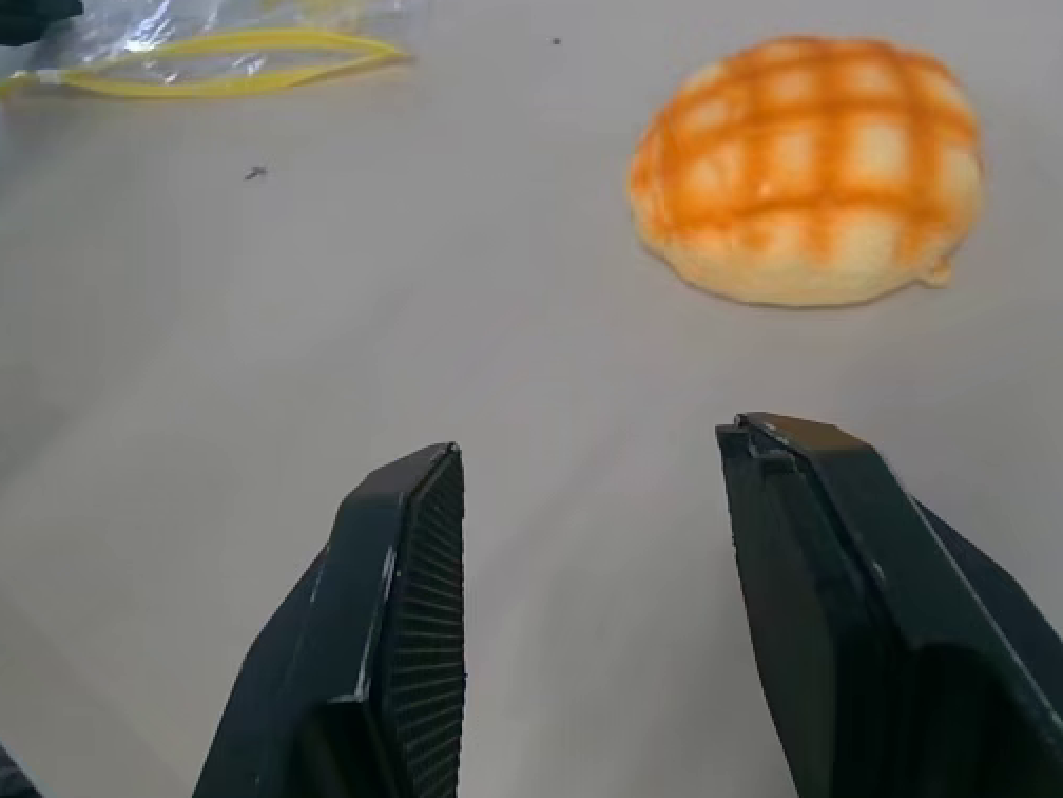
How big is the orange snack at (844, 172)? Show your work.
Physical size ≈ 8.5 cm
Opposite edges: (631, 172), (979, 172)
Apparent size = 979 - 631 = 348 px
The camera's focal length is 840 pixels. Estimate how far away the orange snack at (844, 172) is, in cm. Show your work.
Distance = focal length × physical size / apparent size = 840 × 8.5 / 348 = 20.5 cm
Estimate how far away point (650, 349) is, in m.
0.21
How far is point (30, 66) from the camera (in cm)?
36.3
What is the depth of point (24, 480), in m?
0.23
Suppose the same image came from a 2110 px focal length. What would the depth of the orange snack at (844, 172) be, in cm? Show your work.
Distance = focal length × physical size / apparent size = 2110 × 8.5 / 348 = 51.5 cm
